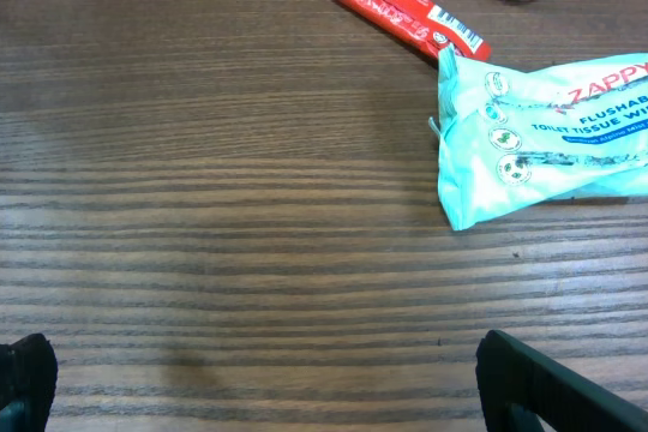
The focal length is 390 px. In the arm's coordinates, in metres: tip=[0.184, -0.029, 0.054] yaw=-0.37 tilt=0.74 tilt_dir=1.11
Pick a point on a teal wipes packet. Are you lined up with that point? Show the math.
Teal wipes packet: pixel (547, 132)
Spot straight below the gripper: (258, 344)
Gap right in the picture ≈ 0.126 m
Gap up in the picture ≈ 0.092 m
Picture right, in the arm's axes = (cos(yaw), sin(yaw)) = (cos(-0.37), sin(-0.37)) = (0.932, -0.362)
Picture up, in the arm's axes = (-sin(yaw), cos(yaw)) = (0.362, 0.932)
Move = gap right × picture right + gap up × picture up = 0.126 × (0.932, -0.362) + 0.092 × (0.362, 0.932) = (0.151, 0.040) m
Goal = tip + move = (0.184, -0.029) + (0.151, 0.040) = (0.335, 0.011) m
Distance to move = √(0.151² + 0.040²) = 0.156 m
Lined up (within 0.02 m)? 0.156 ≥ 0.02, so no
